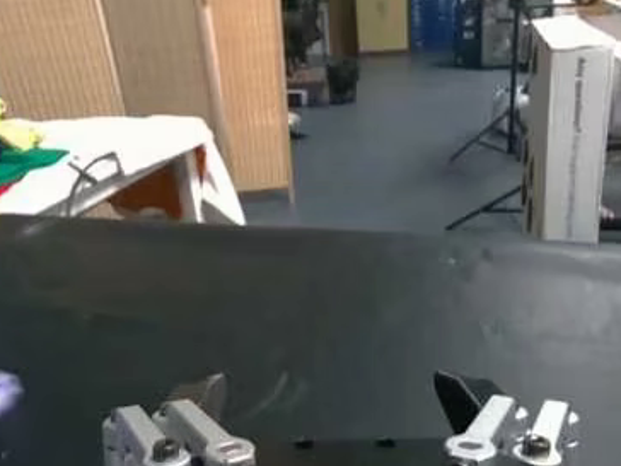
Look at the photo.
| more distant of point column 144, row 282 / point column 137, row 379 | Point column 144, row 282. |
| more distant of point column 555, row 374 / point column 526, row 246 | Point column 526, row 246. |
| more distant of point column 16, row 434 / point column 526, row 169 | Point column 526, row 169. |
| direct distance point column 144, row 282–point column 137, row 379 | 0.158 meters. |
| point column 514, row 335 z-depth | 0.419 meters. |
| measured distance point column 555, row 374 to point column 16, row 434 | 0.372 meters. |
| line length point column 526, row 169 to point column 526, row 246 | 1.313 meters. |
